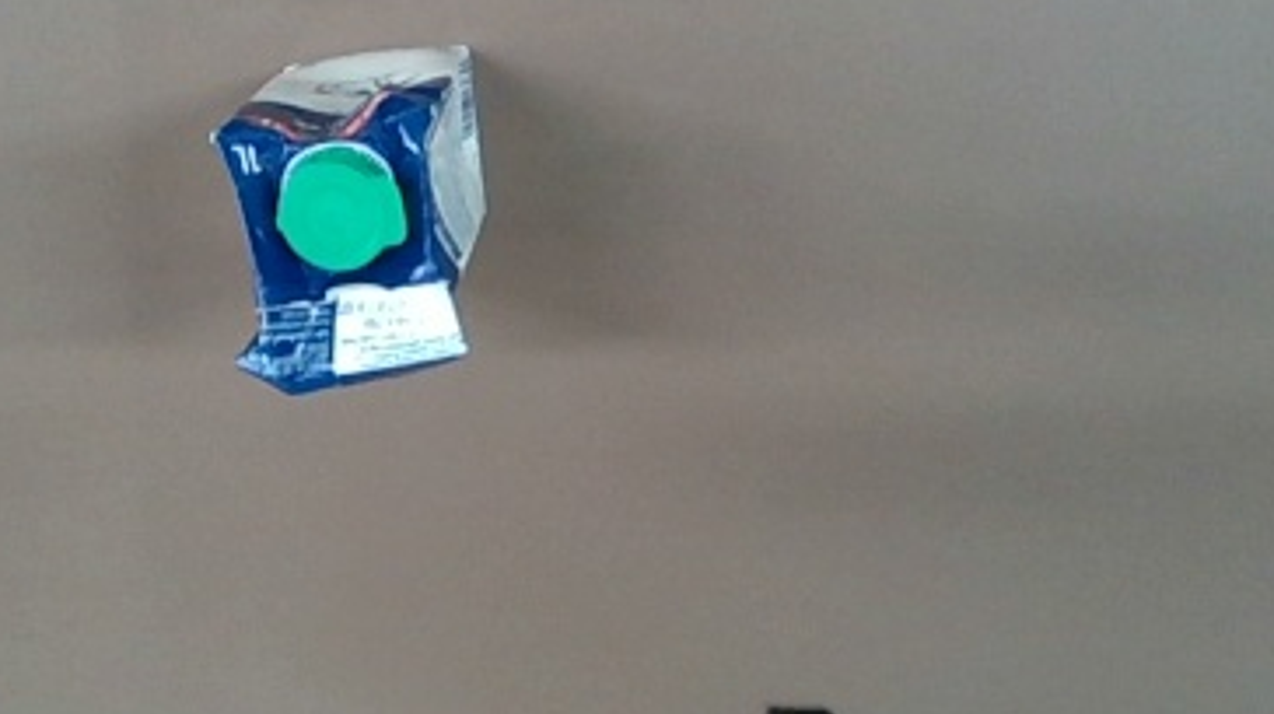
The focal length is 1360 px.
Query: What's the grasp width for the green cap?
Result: Best guess: 33 mm.
